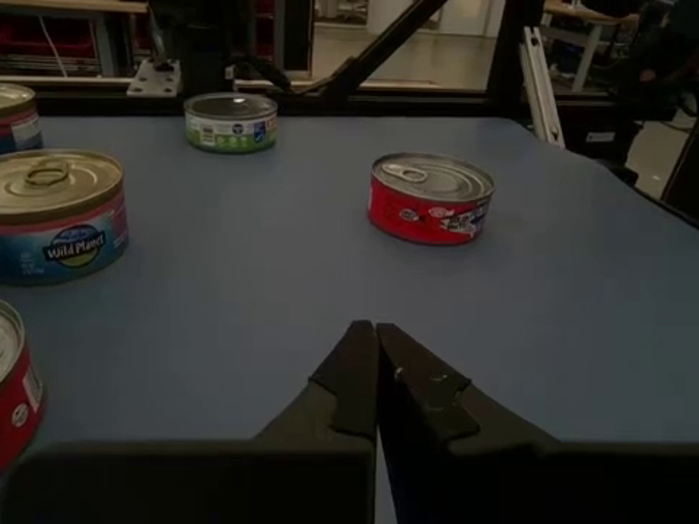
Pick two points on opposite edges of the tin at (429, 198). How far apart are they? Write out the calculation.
Physical size ≈ 7.6 cm
Endpoints: (369, 192), (488, 205)
Size in pixels = √((488 - 369)² + (205 - 192)²) = 120 px
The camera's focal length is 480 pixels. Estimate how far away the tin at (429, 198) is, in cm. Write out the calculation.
Depth = focal length · physical size / size in pixels = 480 · 7.6 / 120 = 30.4 cm
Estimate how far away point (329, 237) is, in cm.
30.3
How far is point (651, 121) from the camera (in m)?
0.664
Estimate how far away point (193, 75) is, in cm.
49.0
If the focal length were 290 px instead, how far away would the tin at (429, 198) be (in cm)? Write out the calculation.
Depth = focal length · physical size / size in pixels = 290 · 7.6 / 120 = 18.4 cm
